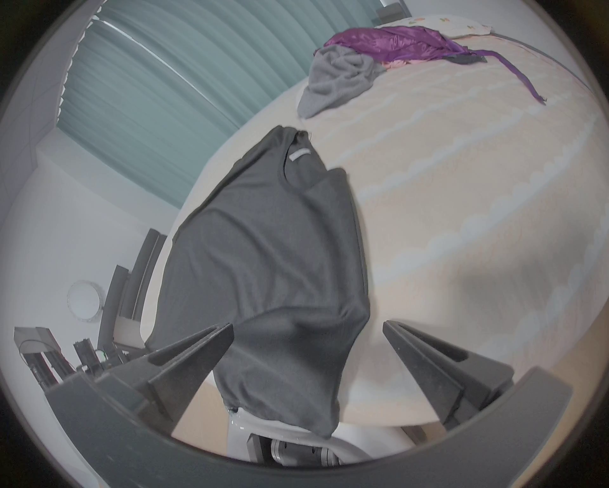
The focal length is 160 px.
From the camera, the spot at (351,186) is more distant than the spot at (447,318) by 9 cm.
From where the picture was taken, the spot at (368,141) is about 18 cm away.
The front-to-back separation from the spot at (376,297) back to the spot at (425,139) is 2 cm.
